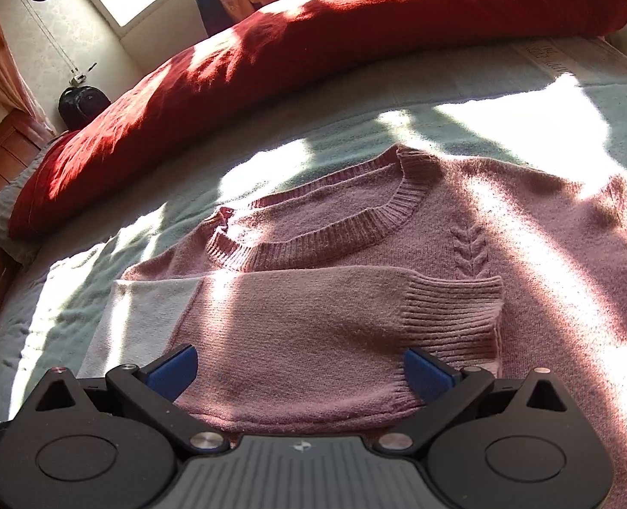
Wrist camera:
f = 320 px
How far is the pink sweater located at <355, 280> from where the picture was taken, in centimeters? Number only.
19.3
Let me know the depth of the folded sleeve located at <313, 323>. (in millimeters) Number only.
189
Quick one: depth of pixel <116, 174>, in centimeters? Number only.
57.2
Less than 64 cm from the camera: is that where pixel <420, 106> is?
yep
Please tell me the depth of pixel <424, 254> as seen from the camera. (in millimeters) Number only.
189
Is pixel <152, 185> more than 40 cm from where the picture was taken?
yep
